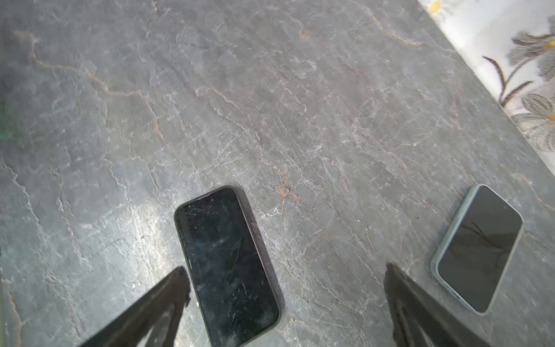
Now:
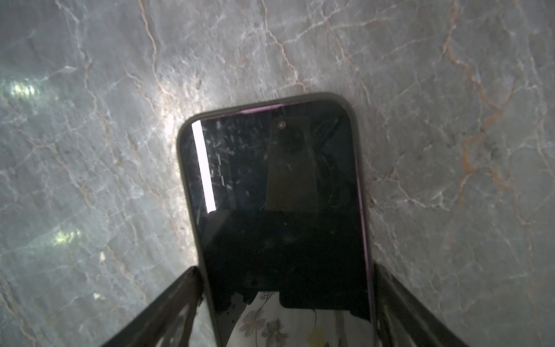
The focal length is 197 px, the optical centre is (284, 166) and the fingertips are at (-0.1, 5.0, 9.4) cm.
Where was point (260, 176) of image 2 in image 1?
[207, 220]
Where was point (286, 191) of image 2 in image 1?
[215, 224]
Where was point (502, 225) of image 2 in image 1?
[303, 213]
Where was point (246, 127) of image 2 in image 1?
[199, 204]
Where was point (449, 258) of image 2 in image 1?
[289, 233]
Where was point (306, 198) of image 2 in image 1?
[225, 223]
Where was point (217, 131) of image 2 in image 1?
[189, 208]
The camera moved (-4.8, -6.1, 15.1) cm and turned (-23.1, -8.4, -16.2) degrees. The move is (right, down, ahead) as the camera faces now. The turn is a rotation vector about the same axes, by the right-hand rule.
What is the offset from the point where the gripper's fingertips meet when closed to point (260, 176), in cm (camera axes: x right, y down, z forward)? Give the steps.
Match in image 1: (207, 220)
Lens distortion: small, but non-square pixels can throw off triangulation
Depth ≈ 8.6 cm
Right of the camera = (x - centre x) × depth / focal length = (260 - 284) × 8.6 / 197 = -1.0 cm
Down from the camera = (y - centre y) × depth / focal length = (176 - 166) × 8.6 / 197 = 0.4 cm
Offset = (right, down, depth) - fingertips = (-1.0, 0.4, 8.6) - (-0.1, 5.0, 9.4) = (-0.9, -4.6, -0.8) cm
Would closing now pinch that exact spot? no
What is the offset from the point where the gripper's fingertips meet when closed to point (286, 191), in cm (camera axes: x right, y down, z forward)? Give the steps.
Match in image 1: (215, 224)
Lens distortion: small, but non-square pixels can throw off triangulation
Depth ≈ 8.6 cm
Right of the camera = (x - centre x) × depth / focal length = (286 - 284) × 8.6 / 197 = 0.1 cm
Down from the camera = (y - centre y) × depth / focal length = (191 - 166) × 8.6 / 197 = 1.1 cm
Offset = (right, down, depth) - fingertips = (0.1, 1.1, 8.6) - (-0.1, 5.0, 9.4) = (0.2, -3.9, -0.8) cm
Would closing now pinch that exact spot? no
